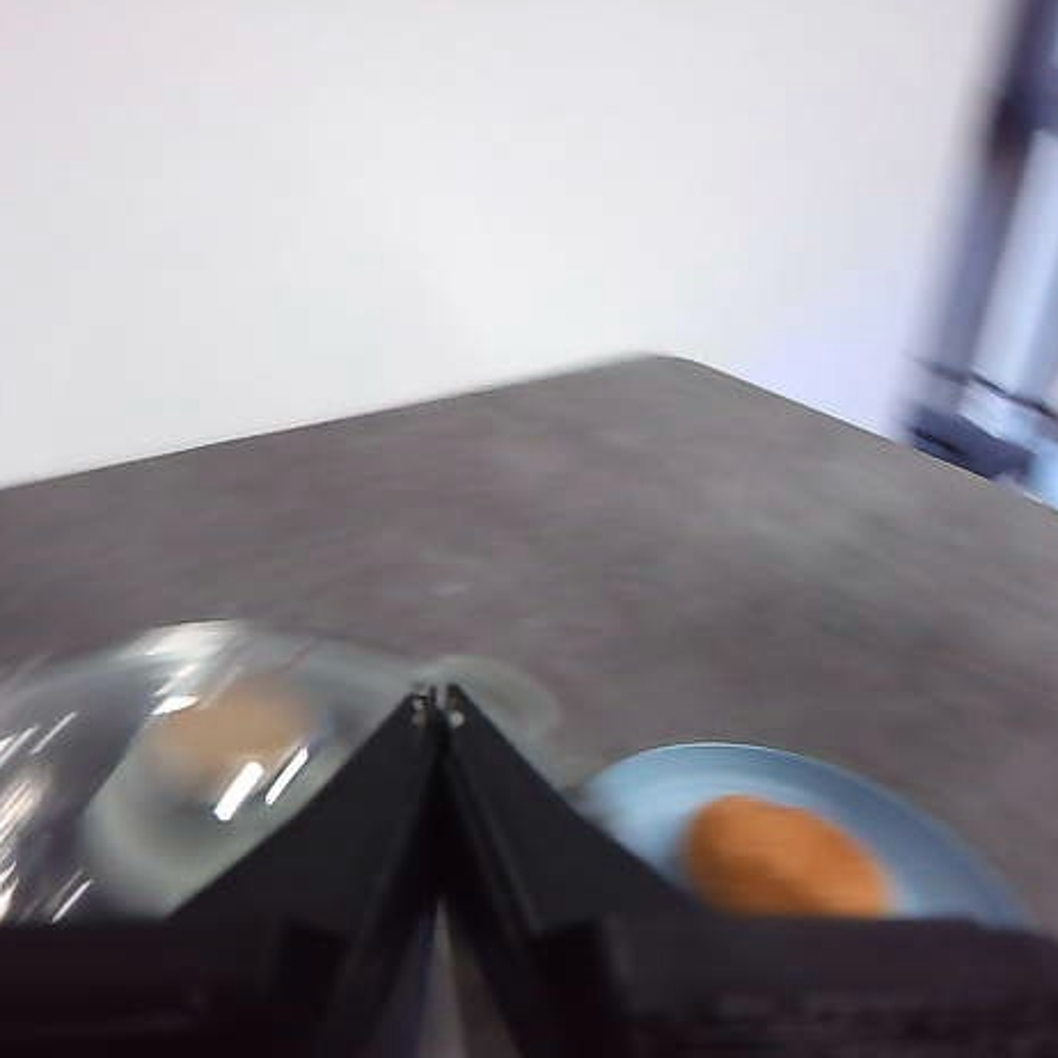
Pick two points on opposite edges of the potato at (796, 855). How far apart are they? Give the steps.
Real size ≈ 8.0 cm
Edge pixels: (678, 853), (871, 857)
Apparent size = √((871 − 678)² + (857 − 853)²) = 193 px
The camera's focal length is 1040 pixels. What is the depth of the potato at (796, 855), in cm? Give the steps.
Depth = focal length × real size / apparent size = 1040 × 8.0 / 193 = 43.1 cm
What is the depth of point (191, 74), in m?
0.735
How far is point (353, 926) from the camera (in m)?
0.079
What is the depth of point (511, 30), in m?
0.876
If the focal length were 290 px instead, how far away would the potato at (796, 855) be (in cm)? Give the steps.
Depth = focal length × real size / apparent size = 290 × 8.0 / 193 = 12.0 cm
